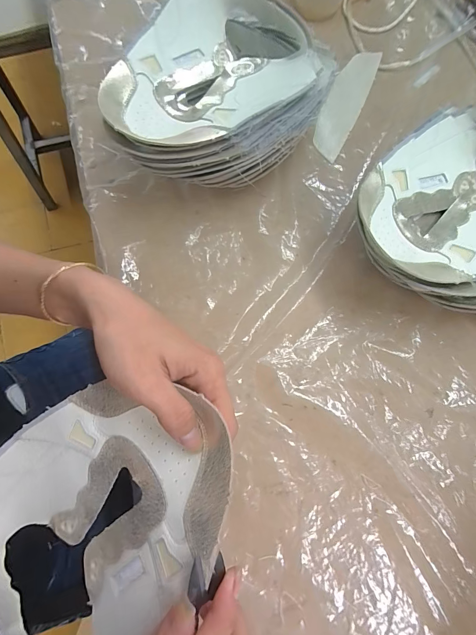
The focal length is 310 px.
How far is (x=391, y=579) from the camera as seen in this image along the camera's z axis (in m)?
0.27

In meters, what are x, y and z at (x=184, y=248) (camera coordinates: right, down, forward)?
(-0.058, -0.074, 0.339)

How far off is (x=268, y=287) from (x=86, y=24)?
410 mm

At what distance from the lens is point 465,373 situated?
12.42 inches

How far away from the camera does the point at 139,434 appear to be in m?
0.22

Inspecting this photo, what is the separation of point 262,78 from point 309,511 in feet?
1.38

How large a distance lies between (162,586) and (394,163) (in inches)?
15.14

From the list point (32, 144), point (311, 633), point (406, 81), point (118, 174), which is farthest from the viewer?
point (32, 144)

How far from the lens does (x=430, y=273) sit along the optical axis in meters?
0.28

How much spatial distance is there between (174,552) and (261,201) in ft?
1.06

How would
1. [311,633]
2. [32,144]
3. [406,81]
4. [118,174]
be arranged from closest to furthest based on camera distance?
[311,633], [118,174], [406,81], [32,144]

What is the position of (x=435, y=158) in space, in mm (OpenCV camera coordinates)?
(200, -161, 318)

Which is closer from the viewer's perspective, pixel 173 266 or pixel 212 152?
pixel 212 152

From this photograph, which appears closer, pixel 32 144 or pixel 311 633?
pixel 311 633

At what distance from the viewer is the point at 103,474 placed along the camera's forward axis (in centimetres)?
22.2

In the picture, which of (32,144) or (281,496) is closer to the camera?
(281,496)

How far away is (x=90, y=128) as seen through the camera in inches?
14.55

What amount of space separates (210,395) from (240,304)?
0.480 ft

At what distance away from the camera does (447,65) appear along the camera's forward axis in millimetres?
404

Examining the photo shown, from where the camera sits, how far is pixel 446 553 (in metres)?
0.27

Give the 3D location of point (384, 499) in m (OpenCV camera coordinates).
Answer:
(0.133, 0.166, 0.286)

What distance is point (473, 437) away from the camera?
0.994 feet

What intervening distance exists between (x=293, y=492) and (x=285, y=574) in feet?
0.21
